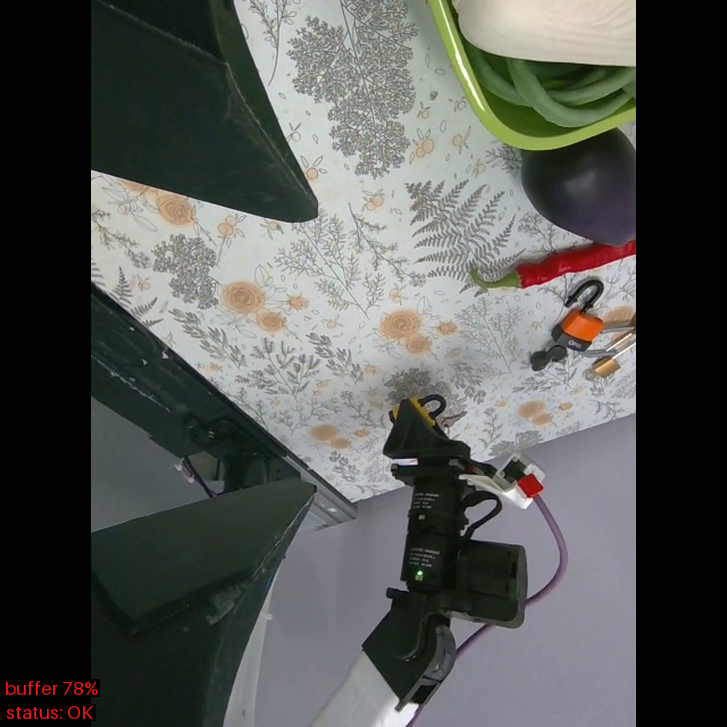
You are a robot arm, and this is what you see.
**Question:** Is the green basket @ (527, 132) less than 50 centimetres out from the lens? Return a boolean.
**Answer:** True

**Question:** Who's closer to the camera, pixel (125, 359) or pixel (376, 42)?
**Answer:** Pixel (376, 42).

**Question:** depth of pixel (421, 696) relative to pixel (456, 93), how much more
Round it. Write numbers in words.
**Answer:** Seven centimetres.

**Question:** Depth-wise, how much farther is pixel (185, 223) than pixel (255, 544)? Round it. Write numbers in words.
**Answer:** Twenty-eight centimetres.

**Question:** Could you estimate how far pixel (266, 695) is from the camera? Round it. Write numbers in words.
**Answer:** Seventy-three centimetres.

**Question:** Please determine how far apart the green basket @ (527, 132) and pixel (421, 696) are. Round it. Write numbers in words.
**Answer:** Forty-seven centimetres.

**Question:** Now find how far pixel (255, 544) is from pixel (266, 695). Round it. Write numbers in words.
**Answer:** Eighty-three centimetres.

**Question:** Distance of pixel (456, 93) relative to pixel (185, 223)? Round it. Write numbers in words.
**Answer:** Twenty-four centimetres.

